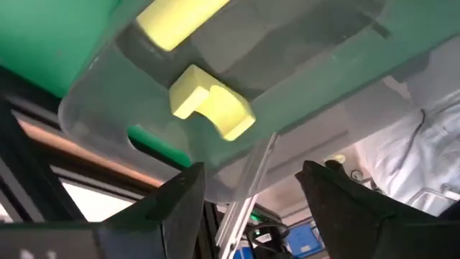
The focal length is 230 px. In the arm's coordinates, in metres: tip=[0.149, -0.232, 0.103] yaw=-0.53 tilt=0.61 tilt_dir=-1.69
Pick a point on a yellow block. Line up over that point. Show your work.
Yellow block: pixel (169, 14)
Going straight down, the gripper lands at: (211, 61)
Offset right in the image ≈ -0.022 m
Offset up in the image ≈ 0.046 m
Image right, in the arm's axes = (cos(yaw), sin(yaw)) = (cos(-0.53), sin(-0.53)) = (0.863, -0.506)
Image up, in the arm's axes = (-sin(yaw), cos(yaw)) = (0.506, 0.863)
Move = offset right × image right + offset up × image up = -0.022 × (0.863, -0.506) + 0.046 × (0.506, 0.863) = (0.004, 0.051) m
Goal = tip + move = (0.149, -0.232) + (0.004, 0.051) = (0.153, -0.181) m
Length of the move = √(0.004² + 0.051²) = 0.051 m
Lined up before moving (within 0.02 m)? 0.051 ≥ 0.02, so no
